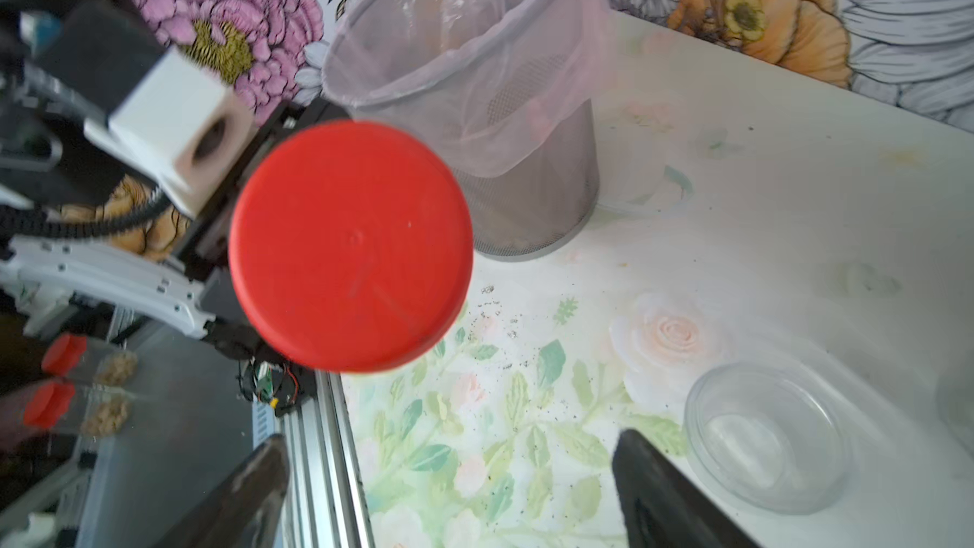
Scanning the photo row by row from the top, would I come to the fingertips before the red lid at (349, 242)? no
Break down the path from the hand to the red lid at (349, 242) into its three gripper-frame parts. 2.6 cm left, then 4.7 cm up, then 1.7 cm forward
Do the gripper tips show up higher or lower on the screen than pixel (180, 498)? higher
